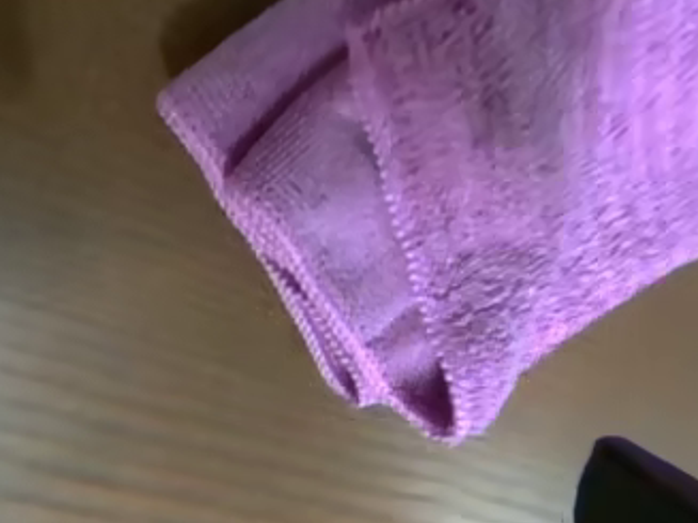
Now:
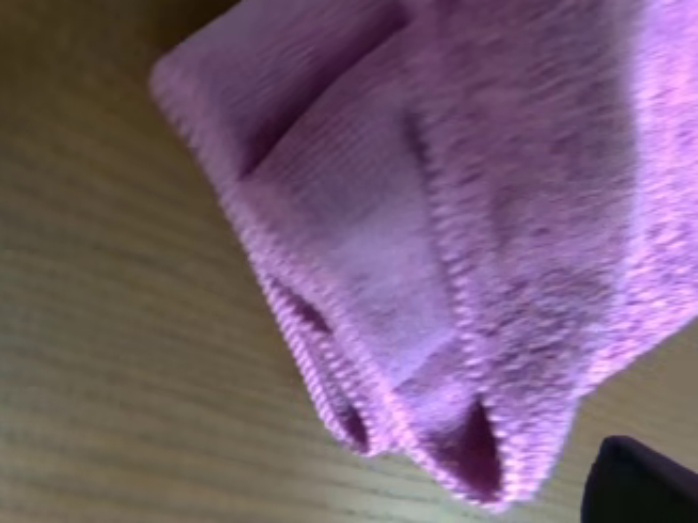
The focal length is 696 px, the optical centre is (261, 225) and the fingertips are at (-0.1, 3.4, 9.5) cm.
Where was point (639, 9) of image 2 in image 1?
[543, 29]
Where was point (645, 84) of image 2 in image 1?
[570, 87]
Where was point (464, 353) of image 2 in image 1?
[421, 313]
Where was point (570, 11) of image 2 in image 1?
[464, 39]
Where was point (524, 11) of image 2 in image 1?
[428, 41]
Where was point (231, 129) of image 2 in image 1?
[213, 141]
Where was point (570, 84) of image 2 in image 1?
[475, 94]
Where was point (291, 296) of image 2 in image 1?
[281, 270]
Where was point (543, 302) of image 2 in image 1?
[486, 270]
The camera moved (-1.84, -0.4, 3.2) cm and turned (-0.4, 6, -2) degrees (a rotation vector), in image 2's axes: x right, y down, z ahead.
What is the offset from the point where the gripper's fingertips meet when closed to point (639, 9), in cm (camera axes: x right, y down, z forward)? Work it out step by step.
Match in image 1: (543, 29)
Lens distortion: small
Without the rotation = (543, 29) rotated by (0.4, -6, 2) degrees = (468, 39)
Parallax in x = 468 - 639 = -171 px
Pixels from centre = 468 - 261 = 207 px
Depth = (focal length * move right - pixels from centre * move ahead) / parallax = (696 * (-1.84) - 207 * 3.2) / (-171) = (-1280.64 - 662.4) / (-171) = -1943.04 / (-171) = 11.4 cm
Right of the camera = (x - centre x) * depth / focal length = (639 - 261) * 11.4 / 696 = 6.2 cm
Down from the camera = (y - centre y) * depth / focal length = (9 - 225) * 11.4 / 696 = -3.5 cm
Offset = (right, down, depth) - fingertips = (6.2, -3.5, 11.4) - (-0.1, 3.4, 9.5) = (6.3, -6.9, 1.9) cm
Would the fingertips close on that exact spot? no
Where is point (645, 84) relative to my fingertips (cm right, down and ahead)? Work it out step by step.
Match in image 1: (570, 87)
Lens distortion: small
Without the rotation = (570, 87) rotated by (0.4, -6, 2) degrees = (491, 97)
Parallax in x = 491 - 645 = -154 px
Pixels from centre = 491 - 261 = 230 px
Depth = (focal length * move right - pixels from centre * move ahead) / parallax = (696 * (-1.84) - 230 * 3.2) / (-154) = (-1280.64 - 736) / (-154) = -2016.64 / (-154) = 13.1 cm
Right of the camera = (x - centre x) * depth / focal length = (645 - 261) * 13.1 / 696 = 7.2 cm
Down from the camera = (y - centre y) * depth / focal length = (84 - 225) * 13.1 / 696 = -2.7 cm
Offset = (right, down, depth) - fingertips = (7.2, -2.7, 13.1) - (-0.1, 3.4, 9.5) = (7.3, -6.1, 3.6) cm
Would the fingertips close on that exact spot? no
